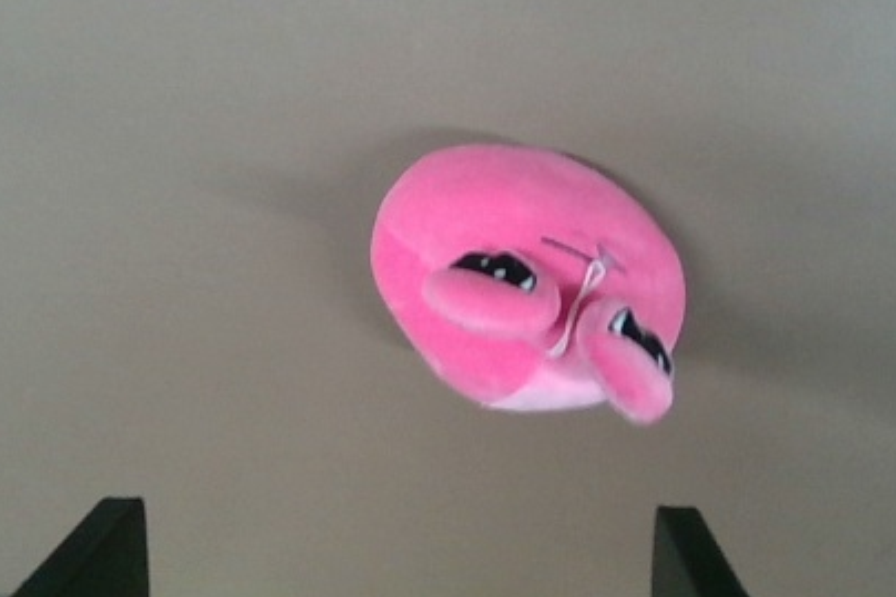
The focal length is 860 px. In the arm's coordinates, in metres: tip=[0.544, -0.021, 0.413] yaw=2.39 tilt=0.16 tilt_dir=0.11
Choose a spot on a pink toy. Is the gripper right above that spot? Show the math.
Pink toy: at (528, 278)
Spot straight below the gripper: (486, 261)
Error right in the image ~ 0.020 m
Error up in the image ~ -0.007 m
Image right, in the arm's axes = (cos(yaw), sin(yaw)) = (cos(2.39), sin(2.39)) = (-0.731, 0.683)
Image up, in the arm's axes = (-sin(yaw), cos(yaw)) = (-0.683, -0.731)
Move = error right * image right + error up * image up = 0.020 * (-0.731, 0.683) + (-0.007) * (-0.683, -0.731) = (-0.010, 0.019) m
Goal = tip + move = (0.544, -0.021) + (-0.010, 0.019) = (0.534, -0.002) m
Length of the move = sqrt((-0.010)**2 + 0.019**2) = 0.021 m
Lined up (within 0.02 m)? 0.021 >= 0.02, so no
